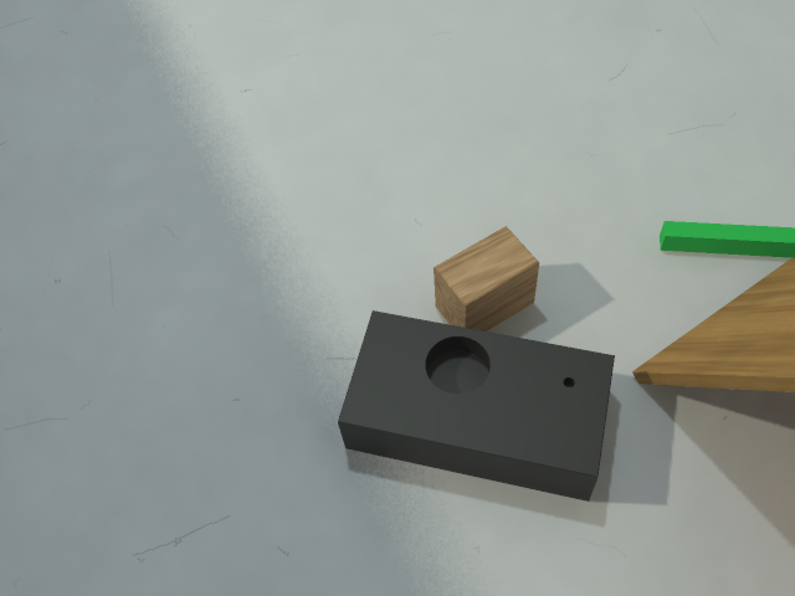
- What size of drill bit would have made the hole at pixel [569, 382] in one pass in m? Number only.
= 0.005
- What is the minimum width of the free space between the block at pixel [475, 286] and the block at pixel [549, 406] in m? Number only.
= 0.008
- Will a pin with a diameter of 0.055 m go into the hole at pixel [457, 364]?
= no
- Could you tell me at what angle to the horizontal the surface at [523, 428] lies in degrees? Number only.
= 0
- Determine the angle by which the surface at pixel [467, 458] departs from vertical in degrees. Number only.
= 0
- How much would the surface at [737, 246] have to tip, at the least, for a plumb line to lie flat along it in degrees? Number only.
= 1
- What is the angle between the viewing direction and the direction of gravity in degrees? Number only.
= 32
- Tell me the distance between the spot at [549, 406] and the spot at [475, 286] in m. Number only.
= 0.068
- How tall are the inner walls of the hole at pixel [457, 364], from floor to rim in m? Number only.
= 0.014
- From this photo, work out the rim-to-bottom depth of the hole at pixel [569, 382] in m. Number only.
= 0.005
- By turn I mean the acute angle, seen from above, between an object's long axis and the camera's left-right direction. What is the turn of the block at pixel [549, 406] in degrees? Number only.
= 14
